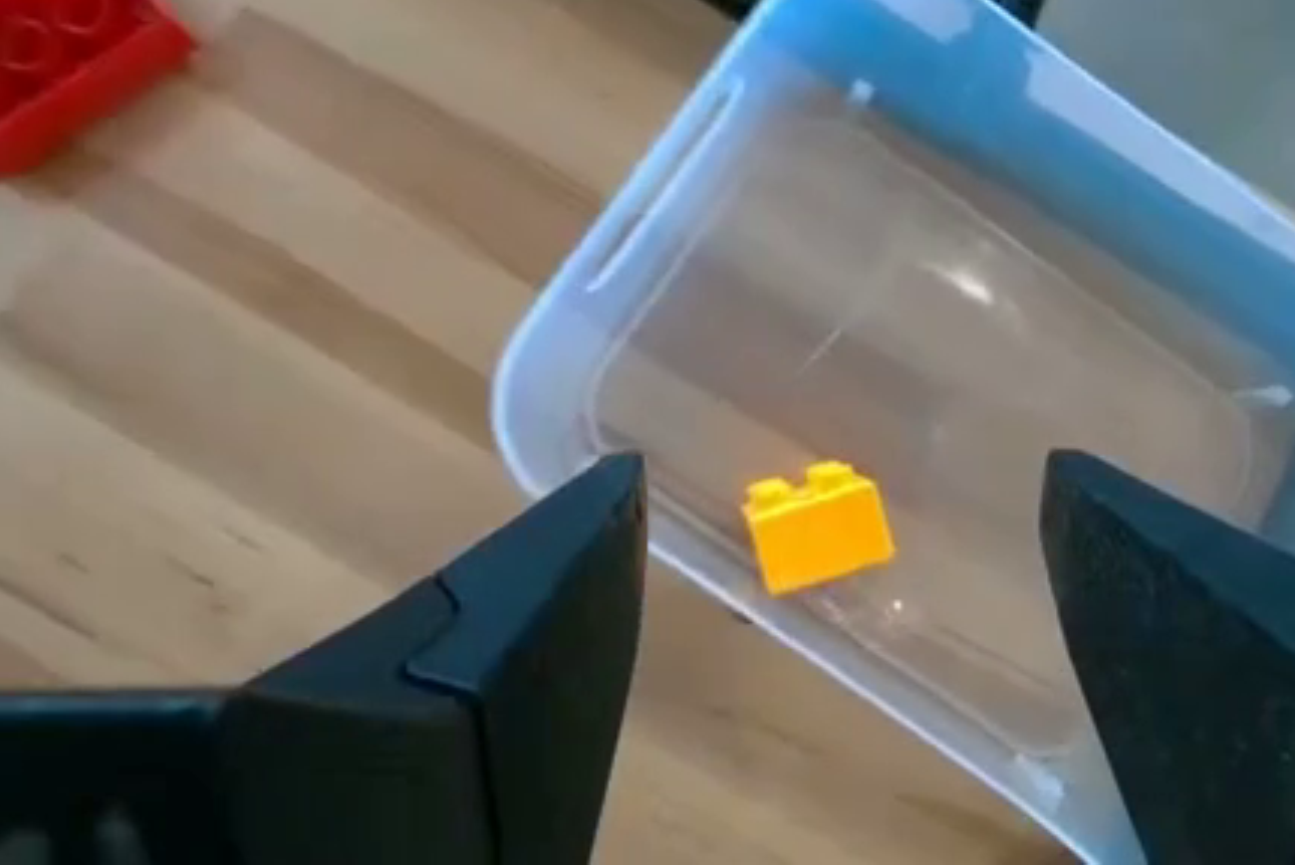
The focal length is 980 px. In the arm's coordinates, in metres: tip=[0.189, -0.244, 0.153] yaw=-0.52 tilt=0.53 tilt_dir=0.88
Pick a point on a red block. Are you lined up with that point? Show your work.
Red block: pixel (64, 40)
Going straight down, the gripper lands at: (749, 487)
Offset right in the picture ≈ -0.174 m
Offset up in the picture ≈ 0.109 m
Picture right, in the arm's axes = (cos(yaw), sin(yaw)) = (cos(-0.52), sin(-0.52)) = (0.868, -0.497)
Picture up, in the arm's axes = (-sin(yaw), cos(yaw)) = (0.497, 0.868)
Move = offset right × picture right + offset up × picture up = -0.174 × (0.868, -0.497) + 0.109 × (0.497, 0.868) = (-0.097, 0.181) m
Goal = tip + move = (0.189, -0.244) + (-0.097, 0.181) = (0.092, -0.063) m
Length of the move = √((-0.097)² + 0.181²) = 0.205 m
Lined up (within 0.02 m)? 0.205 ≥ 0.02, so no
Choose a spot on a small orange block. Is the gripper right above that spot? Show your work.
Small orange block: pixel (820, 531)
Going straight down, the gripper lands at: (749, 487)
Offset right in the picture ≈ 0.017 m
Offset up in the picture ≈ -0.011 m
Picture right, in the arm's axes = (cos(yaw), sin(yaw)) = (cos(-0.52), sin(-0.52)) = (0.868, -0.497)
Picture up, in the arm's axes = (-sin(yaw), cos(yaw)) = (0.497, 0.868)
Move = offset right × picture right + offset up × picture up = 0.017 × (0.868, -0.497) + (-0.011) × (0.497, 0.868) = (0.009, -0.018) m
Goal = tip + move = (0.189, -0.244) + (0.009, -0.018) = (0.198, -0.262) m
Length of the move = √(0.009² + (-0.018)²) = 0.02012 m
Lined up (within 0.02 m)? 0.02012 ≥ 0.02, so no
